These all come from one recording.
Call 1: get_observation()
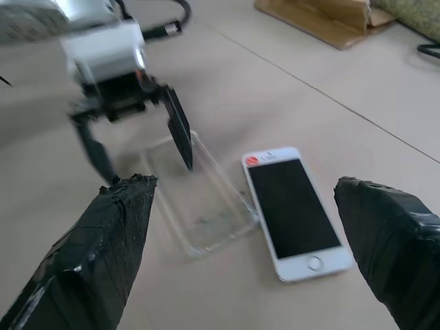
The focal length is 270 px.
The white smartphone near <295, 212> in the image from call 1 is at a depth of 21.8 cm.
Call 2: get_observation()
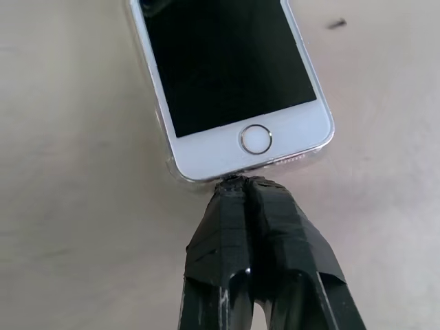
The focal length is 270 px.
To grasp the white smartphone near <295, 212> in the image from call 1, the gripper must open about 5.3 cm.
